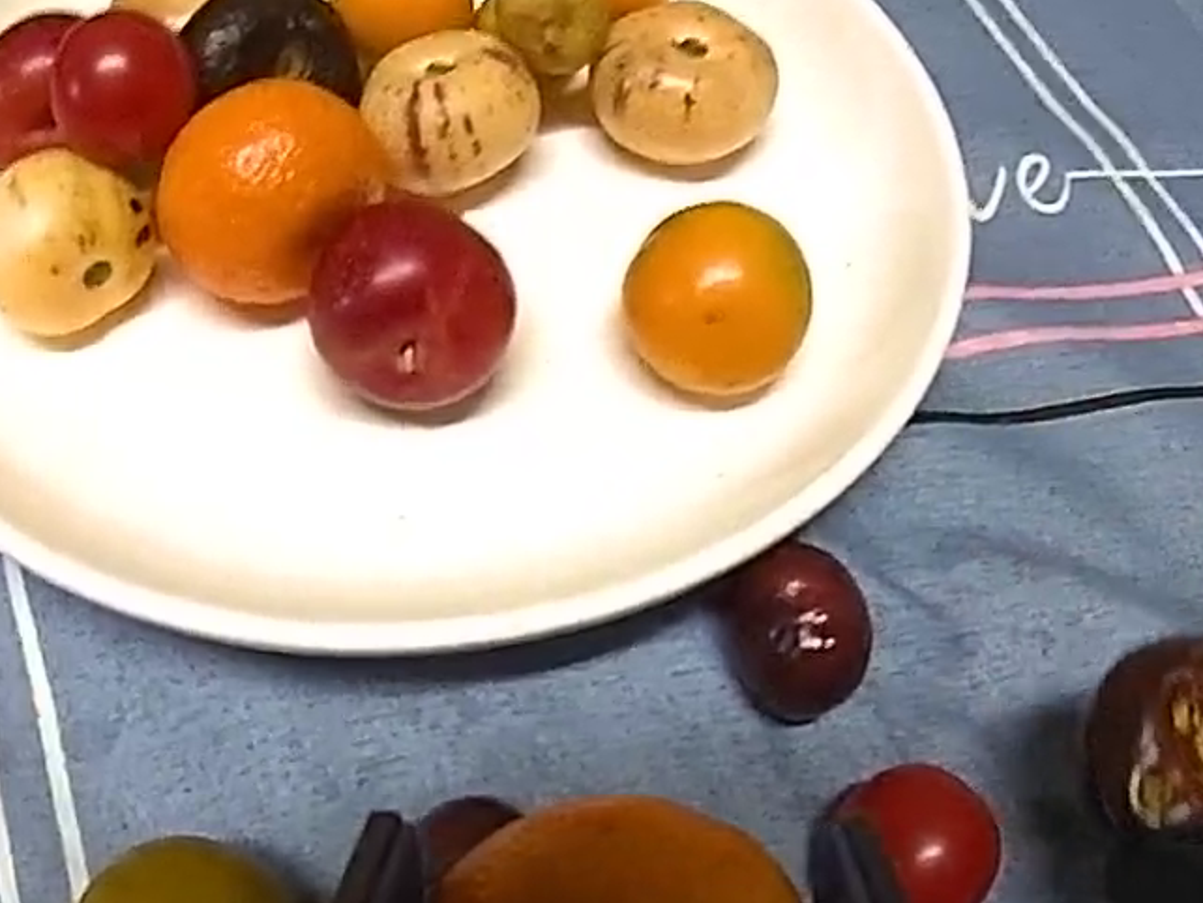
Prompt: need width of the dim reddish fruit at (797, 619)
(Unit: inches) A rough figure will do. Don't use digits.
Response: One inch.

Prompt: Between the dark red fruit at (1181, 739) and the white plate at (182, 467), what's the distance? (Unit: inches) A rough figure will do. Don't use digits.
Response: Seven inches.

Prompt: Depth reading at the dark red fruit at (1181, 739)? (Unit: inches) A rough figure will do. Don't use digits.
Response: Seven inches.

